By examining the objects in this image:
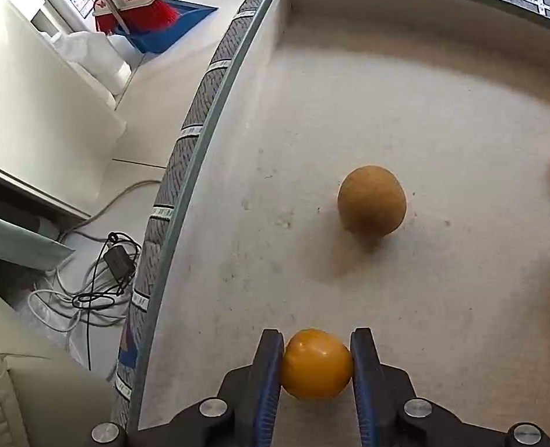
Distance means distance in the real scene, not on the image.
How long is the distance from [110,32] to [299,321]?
42.40 inches

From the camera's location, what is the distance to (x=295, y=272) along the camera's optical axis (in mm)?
142

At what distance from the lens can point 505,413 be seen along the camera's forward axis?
0.363ft

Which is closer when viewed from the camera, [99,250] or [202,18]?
[99,250]

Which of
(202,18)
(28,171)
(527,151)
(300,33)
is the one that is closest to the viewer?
(527,151)

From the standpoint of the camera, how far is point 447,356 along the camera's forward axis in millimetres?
122

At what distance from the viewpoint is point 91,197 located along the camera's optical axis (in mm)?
808

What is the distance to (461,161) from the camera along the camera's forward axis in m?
0.143

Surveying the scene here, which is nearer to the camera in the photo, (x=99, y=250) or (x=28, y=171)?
(x=28, y=171)

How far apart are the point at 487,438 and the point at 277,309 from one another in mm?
93

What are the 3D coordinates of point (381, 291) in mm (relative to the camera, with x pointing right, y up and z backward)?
(41, -26, -134)

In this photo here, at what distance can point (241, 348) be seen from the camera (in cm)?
13.7

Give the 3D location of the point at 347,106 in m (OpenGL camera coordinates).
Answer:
(0.033, 0.055, -0.159)

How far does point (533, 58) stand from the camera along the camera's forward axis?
0.486 feet

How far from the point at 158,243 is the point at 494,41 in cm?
20.5

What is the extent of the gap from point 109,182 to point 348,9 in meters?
0.809

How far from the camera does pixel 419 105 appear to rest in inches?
6.06

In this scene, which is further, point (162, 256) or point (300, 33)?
point (300, 33)

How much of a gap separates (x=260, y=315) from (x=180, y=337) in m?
0.034

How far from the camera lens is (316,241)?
0.472 ft

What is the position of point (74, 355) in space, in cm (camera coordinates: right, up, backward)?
(-49.6, -30.6, -73.1)

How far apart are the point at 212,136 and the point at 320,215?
54 millimetres

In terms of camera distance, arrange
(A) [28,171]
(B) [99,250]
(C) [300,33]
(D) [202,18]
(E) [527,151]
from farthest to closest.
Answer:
1. (D) [202,18]
2. (B) [99,250]
3. (A) [28,171]
4. (C) [300,33]
5. (E) [527,151]
